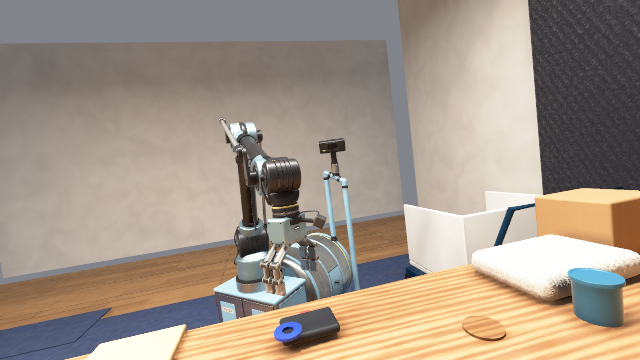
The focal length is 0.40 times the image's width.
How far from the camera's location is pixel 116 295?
295.0 centimetres

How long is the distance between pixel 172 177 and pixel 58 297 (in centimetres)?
218.2

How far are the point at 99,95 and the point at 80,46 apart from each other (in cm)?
81.5

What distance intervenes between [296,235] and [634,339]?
0.662 m

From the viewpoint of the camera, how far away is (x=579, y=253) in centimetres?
71.5

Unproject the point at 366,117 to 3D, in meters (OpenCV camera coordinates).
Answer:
(0.960, -1.291, 5.531)

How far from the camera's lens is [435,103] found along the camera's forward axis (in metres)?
3.580

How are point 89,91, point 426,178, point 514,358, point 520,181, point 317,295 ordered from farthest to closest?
point 89,91, point 426,178, point 520,181, point 317,295, point 514,358

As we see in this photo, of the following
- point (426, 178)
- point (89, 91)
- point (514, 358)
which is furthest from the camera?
point (89, 91)

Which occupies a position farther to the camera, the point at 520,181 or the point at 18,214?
the point at 18,214

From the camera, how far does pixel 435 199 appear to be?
3.837 meters

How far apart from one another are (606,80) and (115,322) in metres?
4.174

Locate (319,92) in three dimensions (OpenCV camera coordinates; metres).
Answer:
(-0.010, -1.729, 5.291)

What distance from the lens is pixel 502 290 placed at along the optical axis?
70.8cm

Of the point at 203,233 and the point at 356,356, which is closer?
the point at 356,356

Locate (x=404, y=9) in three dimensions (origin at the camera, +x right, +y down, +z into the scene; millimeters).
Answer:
(1253, -2529, 3973)

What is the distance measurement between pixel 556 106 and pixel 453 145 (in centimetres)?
128.4

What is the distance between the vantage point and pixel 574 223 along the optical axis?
86.6 centimetres

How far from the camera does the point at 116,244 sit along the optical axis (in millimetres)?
4535

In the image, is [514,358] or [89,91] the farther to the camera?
[89,91]

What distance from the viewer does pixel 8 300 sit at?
319.2 centimetres

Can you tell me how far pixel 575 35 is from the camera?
191.8 centimetres

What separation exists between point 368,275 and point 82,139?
16.318 ft
